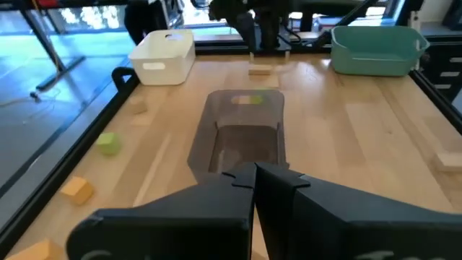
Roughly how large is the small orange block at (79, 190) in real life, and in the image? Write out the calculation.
Real size ~ 4.0 cm
Edge pixels: (69, 182), (88, 198)
Size in pixels = sqrt((88 - 69)**2 + (198 - 182)**2) = 25 px
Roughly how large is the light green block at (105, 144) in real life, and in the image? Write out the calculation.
Real size ~ 4.3 cm
Edge pixels: (97, 144), (120, 144)
Size in pixels = 120 - 97 = 23 px
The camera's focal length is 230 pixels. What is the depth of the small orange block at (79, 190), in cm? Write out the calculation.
Depth = focal length * real size / size in pixels = 230 * 4.0 / 25 = 36.8 cm
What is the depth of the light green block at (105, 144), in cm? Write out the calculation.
Depth = focal length * real size / size in pixels = 230 * 4.3 / 23 = 43.0 cm
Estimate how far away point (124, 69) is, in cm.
64.3
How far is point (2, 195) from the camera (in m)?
1.481
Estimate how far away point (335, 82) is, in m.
0.590
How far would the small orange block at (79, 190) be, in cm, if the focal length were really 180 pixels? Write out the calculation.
Depth = focal length * real size / size in pixels = 180 * 4.0 / 25 = 28.8 cm
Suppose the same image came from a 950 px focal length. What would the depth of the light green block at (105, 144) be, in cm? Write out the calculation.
Depth = focal length * real size / size in pixels = 950 * 4.3 / 23 = 177.6 cm
